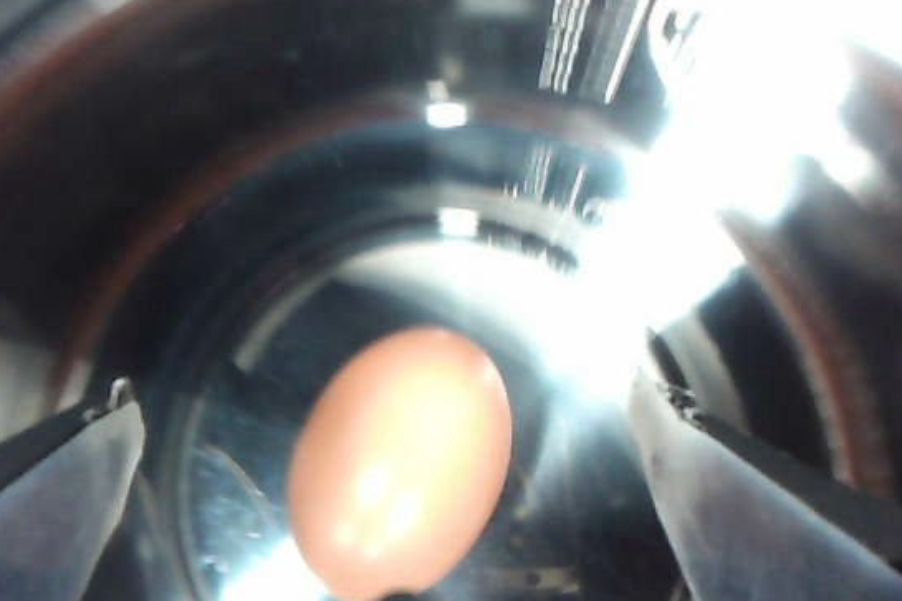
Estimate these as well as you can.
For the brown egg at (401, 459), the width is 41 millimeters.
